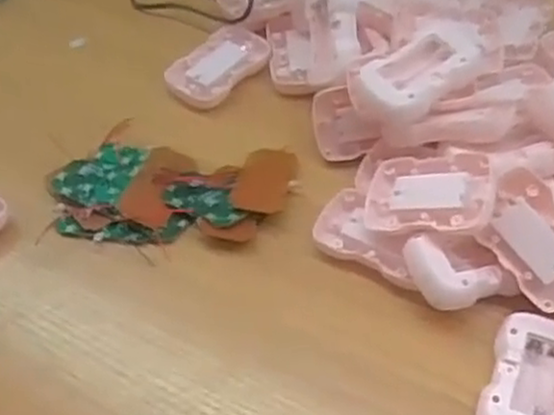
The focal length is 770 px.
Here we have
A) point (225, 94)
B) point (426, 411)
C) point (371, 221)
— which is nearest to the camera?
point (426, 411)

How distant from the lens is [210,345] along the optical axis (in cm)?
51.4

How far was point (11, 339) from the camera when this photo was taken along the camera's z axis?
52.3 centimetres

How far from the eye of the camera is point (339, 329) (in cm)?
51.8

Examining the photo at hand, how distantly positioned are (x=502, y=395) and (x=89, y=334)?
273 millimetres

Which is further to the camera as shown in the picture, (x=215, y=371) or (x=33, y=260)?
(x=33, y=260)

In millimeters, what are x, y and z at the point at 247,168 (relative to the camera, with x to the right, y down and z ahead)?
(-23, -30, 597)

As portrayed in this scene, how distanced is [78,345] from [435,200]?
0.852 ft

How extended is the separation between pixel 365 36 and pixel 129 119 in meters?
0.211

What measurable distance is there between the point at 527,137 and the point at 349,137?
0.131 meters

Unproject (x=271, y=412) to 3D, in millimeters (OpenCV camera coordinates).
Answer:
(-3, 129, 483)

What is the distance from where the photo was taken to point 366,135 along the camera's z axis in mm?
586

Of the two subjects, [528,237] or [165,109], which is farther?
[165,109]

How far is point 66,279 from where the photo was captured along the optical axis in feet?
1.818

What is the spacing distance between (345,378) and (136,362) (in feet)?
0.456

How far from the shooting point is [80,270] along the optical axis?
1.831 ft

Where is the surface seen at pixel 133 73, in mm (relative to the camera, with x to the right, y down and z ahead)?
(-133, -124, 707)

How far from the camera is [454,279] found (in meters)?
0.492

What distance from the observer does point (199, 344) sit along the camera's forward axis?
1.691 ft

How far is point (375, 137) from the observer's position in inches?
22.96

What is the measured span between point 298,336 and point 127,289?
0.421 ft

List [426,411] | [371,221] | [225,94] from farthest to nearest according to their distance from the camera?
[225,94] → [371,221] → [426,411]
